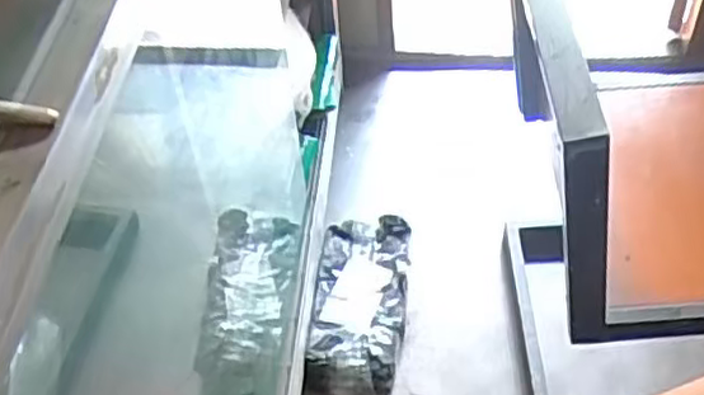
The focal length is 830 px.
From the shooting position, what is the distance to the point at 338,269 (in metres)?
1.60

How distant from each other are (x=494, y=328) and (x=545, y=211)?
265 mm

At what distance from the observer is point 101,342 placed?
137.7 centimetres

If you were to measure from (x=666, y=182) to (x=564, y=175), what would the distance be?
1.318 ft

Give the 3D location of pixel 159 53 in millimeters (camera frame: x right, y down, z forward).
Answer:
(-446, -336, 1942)

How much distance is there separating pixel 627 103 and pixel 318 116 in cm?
63.8

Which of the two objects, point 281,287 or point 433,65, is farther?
point 433,65

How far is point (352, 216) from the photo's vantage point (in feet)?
5.62

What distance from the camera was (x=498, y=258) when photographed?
1.68 m

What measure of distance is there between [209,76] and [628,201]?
102.5 centimetres

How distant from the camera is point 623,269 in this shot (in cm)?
117.8

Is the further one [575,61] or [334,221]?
[334,221]

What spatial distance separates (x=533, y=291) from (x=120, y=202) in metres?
0.80

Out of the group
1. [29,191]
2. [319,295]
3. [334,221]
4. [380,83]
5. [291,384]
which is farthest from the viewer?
[380,83]

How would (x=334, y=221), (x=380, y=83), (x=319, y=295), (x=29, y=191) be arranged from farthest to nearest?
(x=380, y=83), (x=334, y=221), (x=319, y=295), (x=29, y=191)

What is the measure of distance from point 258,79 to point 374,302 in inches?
23.35

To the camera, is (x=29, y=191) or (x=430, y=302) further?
(x=430, y=302)

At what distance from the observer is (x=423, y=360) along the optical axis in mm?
1545

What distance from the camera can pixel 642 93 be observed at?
4.151 ft

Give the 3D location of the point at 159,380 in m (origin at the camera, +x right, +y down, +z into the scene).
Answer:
(-0.319, 0.305, 1.423)

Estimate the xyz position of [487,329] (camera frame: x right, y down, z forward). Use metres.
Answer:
(0.279, 0.269, 1.693)

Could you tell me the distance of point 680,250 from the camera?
47.35 inches

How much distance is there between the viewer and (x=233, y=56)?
2148 mm
